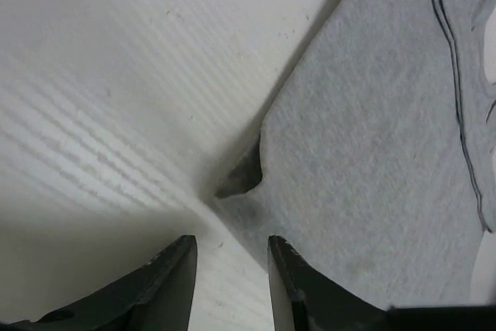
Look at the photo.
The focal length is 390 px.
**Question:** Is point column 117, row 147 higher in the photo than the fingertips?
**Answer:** Yes.

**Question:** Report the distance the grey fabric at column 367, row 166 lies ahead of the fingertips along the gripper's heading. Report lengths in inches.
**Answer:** Estimated 4 inches.

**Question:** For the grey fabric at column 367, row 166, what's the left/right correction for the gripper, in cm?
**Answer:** For the grey fabric at column 367, row 166: 8 centimeters to the right.

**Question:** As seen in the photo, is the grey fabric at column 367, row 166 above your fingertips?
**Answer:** Yes.

